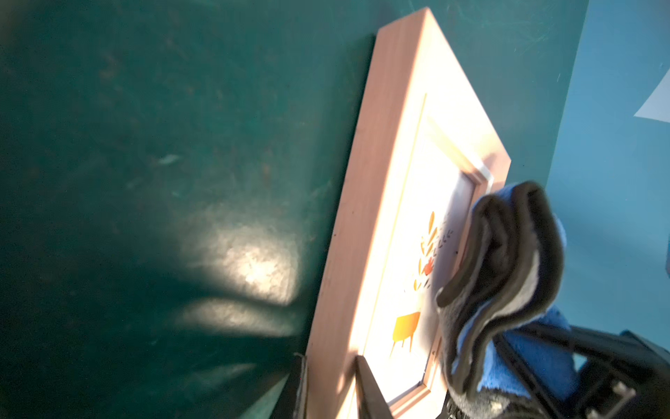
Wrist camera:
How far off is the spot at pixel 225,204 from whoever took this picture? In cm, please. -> 6.8 cm
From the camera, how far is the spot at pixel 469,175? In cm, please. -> 14.6 cm
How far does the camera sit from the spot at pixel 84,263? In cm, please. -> 5.1 cm
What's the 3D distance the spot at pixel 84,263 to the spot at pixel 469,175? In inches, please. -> 6.8 in
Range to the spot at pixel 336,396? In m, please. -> 0.086 m
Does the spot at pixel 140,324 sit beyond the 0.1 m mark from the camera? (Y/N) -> N
